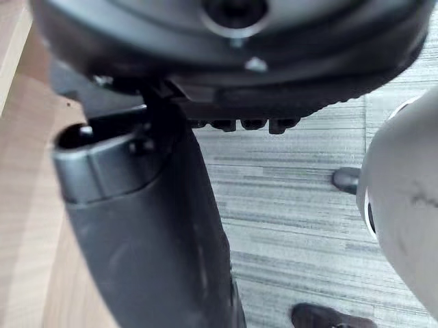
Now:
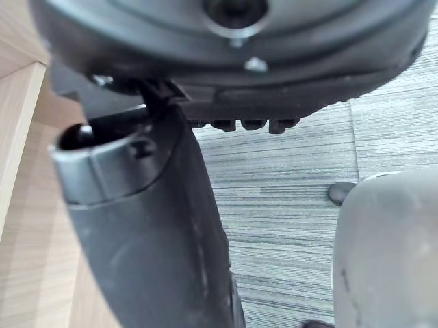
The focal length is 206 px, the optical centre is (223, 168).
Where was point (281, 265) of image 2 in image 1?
[278, 245]
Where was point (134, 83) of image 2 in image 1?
on the gripper
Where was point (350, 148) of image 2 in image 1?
[360, 134]
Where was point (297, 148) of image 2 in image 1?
[305, 130]
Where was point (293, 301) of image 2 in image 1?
[288, 279]
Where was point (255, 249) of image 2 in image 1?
[253, 228]
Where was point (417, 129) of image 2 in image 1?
hidden
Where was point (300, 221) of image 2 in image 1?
[301, 203]
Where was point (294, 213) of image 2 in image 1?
[296, 195]
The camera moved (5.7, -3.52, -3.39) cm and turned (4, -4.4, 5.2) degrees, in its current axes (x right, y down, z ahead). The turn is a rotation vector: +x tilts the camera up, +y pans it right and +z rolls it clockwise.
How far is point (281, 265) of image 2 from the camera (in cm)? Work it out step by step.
In image 1: (278, 245)
Lens distortion: small
Without the rotation = (278, 245) rotated by (-4, 4.4, -5.2) degrees = (305, 258)
Parallax in x = 305 − 281 = 24 px
Pixels from centre = 305 − 223 = 82 px
Depth = (focal length × move right − pixels from centre × move ahead) / parallax = (206 × 5.7 − 82 × (-3.39)) / 24 = (1174.2 − (-277.98)) / 24 = 1452.18 / 24 = 60.5 cm
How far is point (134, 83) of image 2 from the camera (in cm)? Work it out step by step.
In image 1: it moves with the camera, so can't triangulate
Depth ≈ 5.3 cm
